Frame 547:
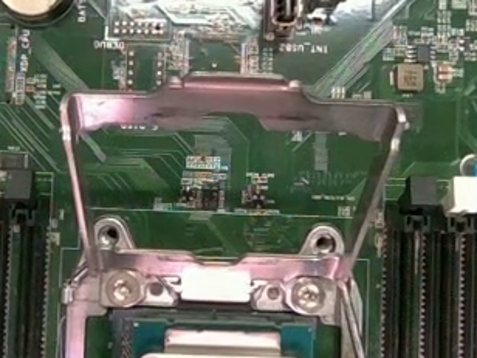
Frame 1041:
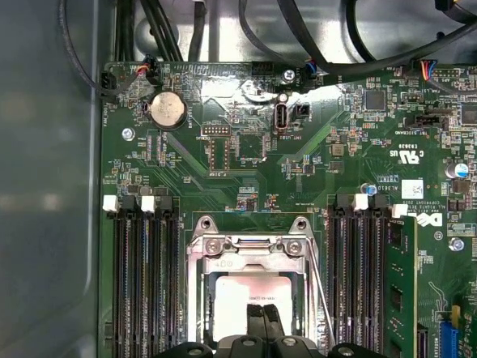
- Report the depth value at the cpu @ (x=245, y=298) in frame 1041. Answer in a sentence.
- I'd say 17.6 cm.
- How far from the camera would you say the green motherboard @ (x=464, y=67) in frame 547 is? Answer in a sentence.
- I'd say 16.6 cm.
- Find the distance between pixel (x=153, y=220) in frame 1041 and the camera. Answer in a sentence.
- Pixel (x=153, y=220) in frame 1041 sits about 18.3 cm away.
